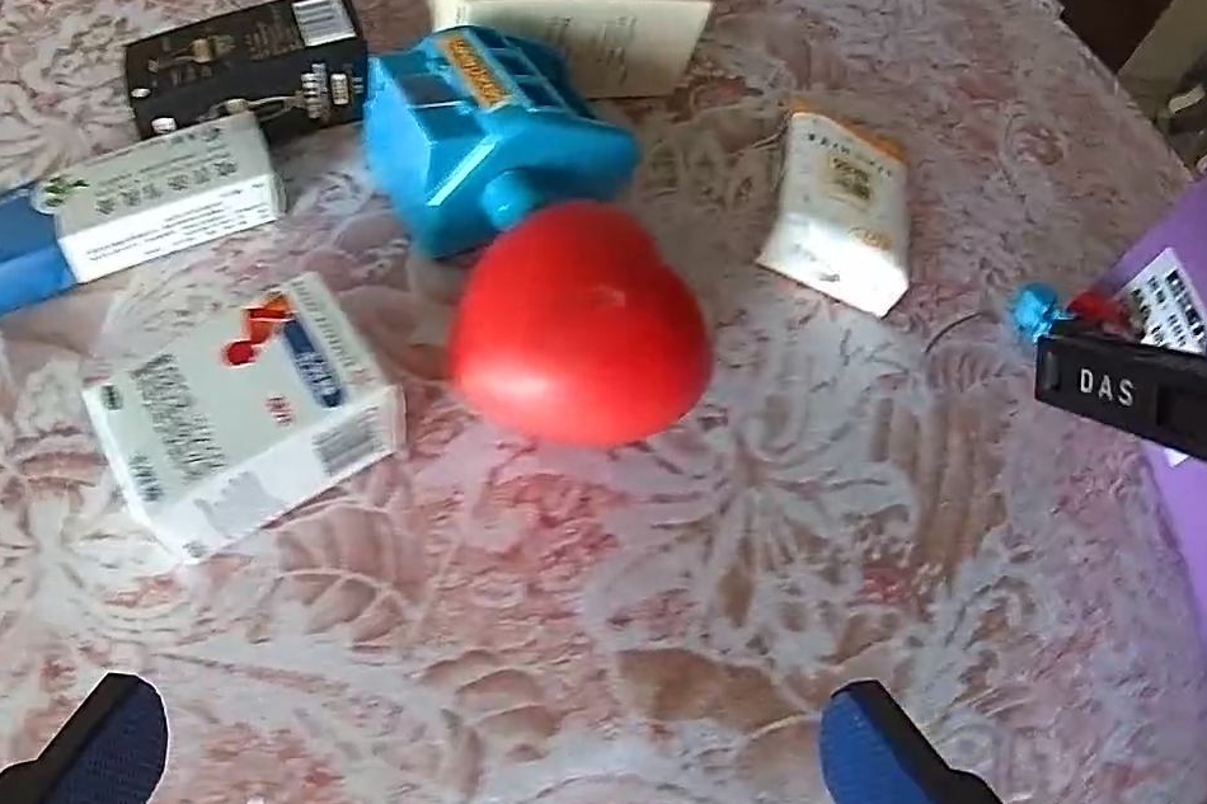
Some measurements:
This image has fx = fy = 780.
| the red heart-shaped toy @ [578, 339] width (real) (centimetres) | 6.0 |
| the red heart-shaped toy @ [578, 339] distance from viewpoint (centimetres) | 18.2 |
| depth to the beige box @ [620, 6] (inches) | 9.4 |
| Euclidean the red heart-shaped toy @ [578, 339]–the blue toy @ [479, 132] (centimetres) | 6.9 |
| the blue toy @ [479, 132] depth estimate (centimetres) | 20.3 |
